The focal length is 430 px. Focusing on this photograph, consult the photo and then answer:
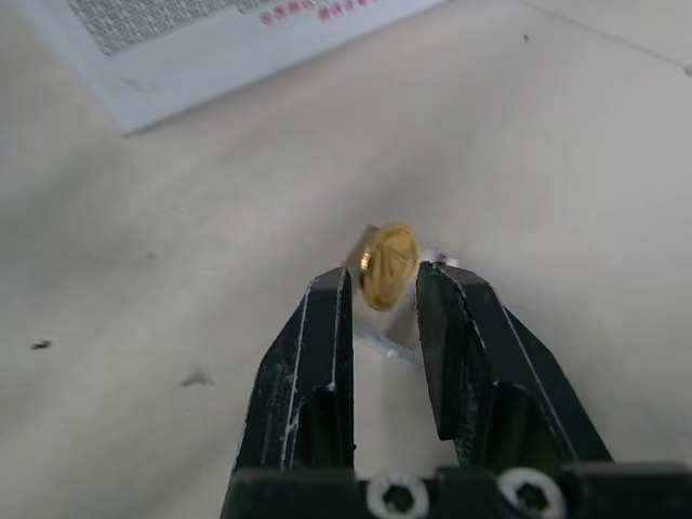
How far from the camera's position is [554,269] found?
13.0 cm

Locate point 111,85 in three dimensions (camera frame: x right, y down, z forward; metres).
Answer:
(-0.087, -0.066, 0.161)

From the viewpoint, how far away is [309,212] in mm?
154

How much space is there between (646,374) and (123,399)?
0.147m

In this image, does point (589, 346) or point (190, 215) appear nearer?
point (589, 346)

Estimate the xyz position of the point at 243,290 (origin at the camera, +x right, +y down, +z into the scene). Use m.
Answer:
(-0.032, 0.010, 0.141)

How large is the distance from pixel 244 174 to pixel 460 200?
0.275ft

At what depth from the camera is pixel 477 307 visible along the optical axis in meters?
0.073

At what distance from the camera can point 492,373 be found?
0.063 meters

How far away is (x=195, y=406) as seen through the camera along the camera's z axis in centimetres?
12.3

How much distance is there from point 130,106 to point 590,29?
0.647ft

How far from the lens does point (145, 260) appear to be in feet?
0.503

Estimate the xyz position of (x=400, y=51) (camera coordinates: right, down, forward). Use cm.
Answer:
(2.8, -9.4, 19.3)

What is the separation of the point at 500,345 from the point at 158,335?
109 mm

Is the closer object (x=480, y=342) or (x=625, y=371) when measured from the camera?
(x=480, y=342)

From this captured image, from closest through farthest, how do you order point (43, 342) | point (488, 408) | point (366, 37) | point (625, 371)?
point (488, 408) → point (625, 371) → point (43, 342) → point (366, 37)

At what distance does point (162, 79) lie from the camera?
0.542 ft

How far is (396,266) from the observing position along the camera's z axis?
0.123 metres

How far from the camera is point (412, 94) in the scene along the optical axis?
0.590ft

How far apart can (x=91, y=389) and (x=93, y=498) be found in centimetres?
3.1

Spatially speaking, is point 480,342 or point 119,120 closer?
point 480,342

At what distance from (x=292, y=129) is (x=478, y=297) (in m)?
0.129

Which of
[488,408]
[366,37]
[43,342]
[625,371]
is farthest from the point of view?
[366,37]
